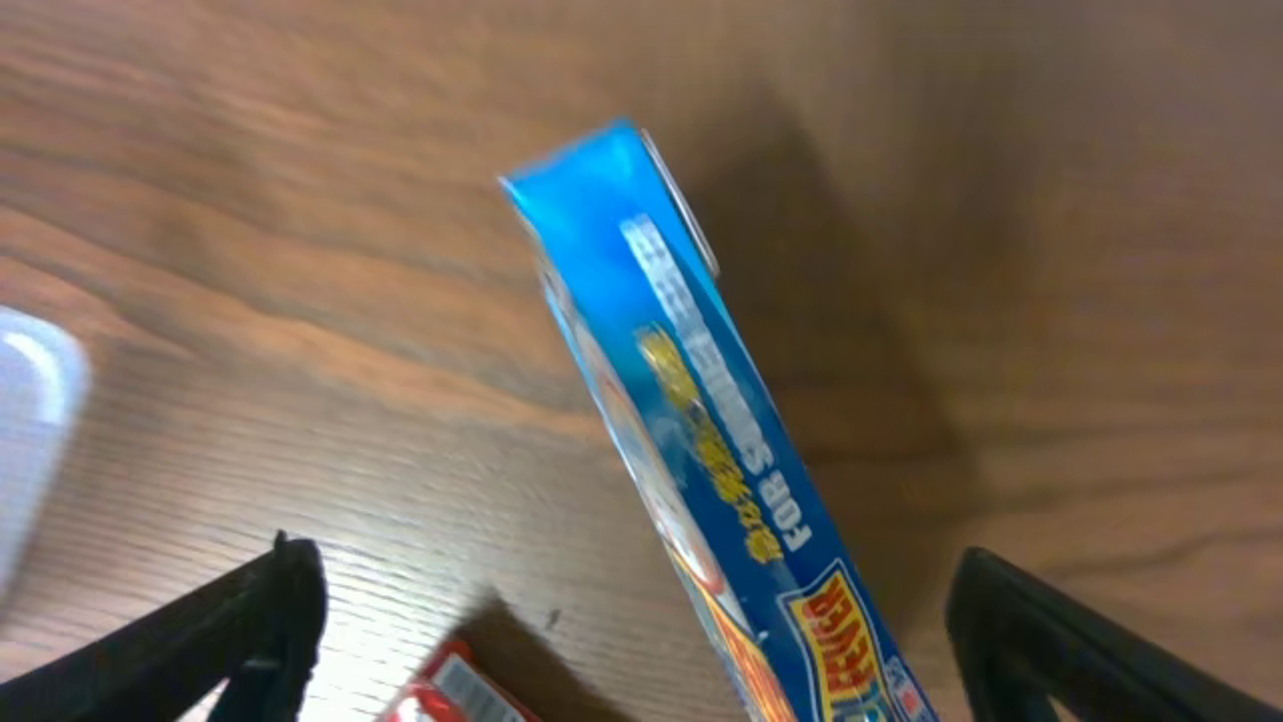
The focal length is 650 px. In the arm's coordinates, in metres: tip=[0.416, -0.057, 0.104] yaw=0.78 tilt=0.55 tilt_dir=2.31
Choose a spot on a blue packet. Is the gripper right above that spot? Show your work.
Blue packet: at (790, 620)
Going straight down, the gripper lands at: (627, 512)
Gap right in the picture ≈ 0.025 m
Gap up in the picture ≈ -0.007 m
Picture right, in the arm's axes = (cos(yaw), sin(yaw)) = (cos(0.78), sin(0.78)) = (0.711, 0.703)
Picture up, in the arm's axes = (-sin(yaw), cos(yaw)) = (-0.703, 0.711)
Move = gap right * picture right + gap up * picture up = 0.025 * (0.711, 0.703) + (-0.007) * (-0.703, 0.711) = (0.023, 0.013) m
Goal = tip + move = (0.416, -0.057) + (0.023, 0.013) = (0.439, -0.044) m
Distance to move = sqrt(0.023^2 + 0.013^2) = 0.026 m
Lined up (within 0.02 m)? 0.026 >= 0.02, so no
